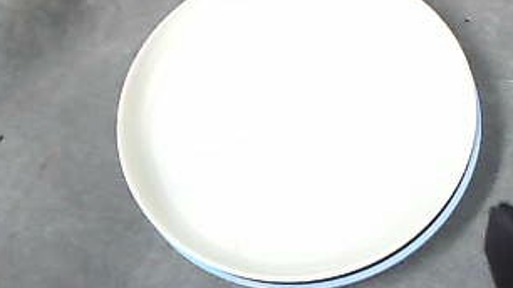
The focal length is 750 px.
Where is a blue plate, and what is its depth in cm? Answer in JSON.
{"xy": [421, 241], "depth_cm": 38.2}
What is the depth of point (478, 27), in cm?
46.3
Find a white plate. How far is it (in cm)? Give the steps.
Position in the image: (295, 119)
Endpoints: (120, 166), (477, 87)
Size in pixels = sqrt((477 - 120)^2 + (166 - 87)^2) = 366 px
Real size: about 20.4 cm
Depth = focal length * real size / size in pixels = 750 * 20.4 / 366 = 41.8 cm
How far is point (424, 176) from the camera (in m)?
0.40
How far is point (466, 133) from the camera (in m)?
0.40
